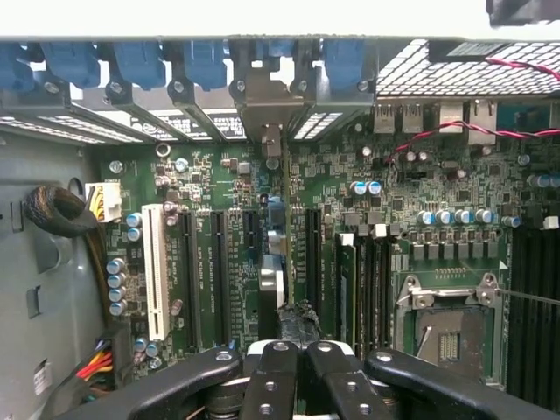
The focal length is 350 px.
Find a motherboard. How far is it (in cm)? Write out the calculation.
Location: (389, 241)
Edge pixels: (107, 242), (511, 254)
Size in pixels = √((511 - 107)² + (254 - 242)²) = 404 px
True size ≈ 27.4 cm
Depth = focal length · true size / size in pixels = 350 · 27.4 / 404 = 23.7 cm
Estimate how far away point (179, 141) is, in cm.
22.0
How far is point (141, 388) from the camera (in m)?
0.07
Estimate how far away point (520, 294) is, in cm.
21.7
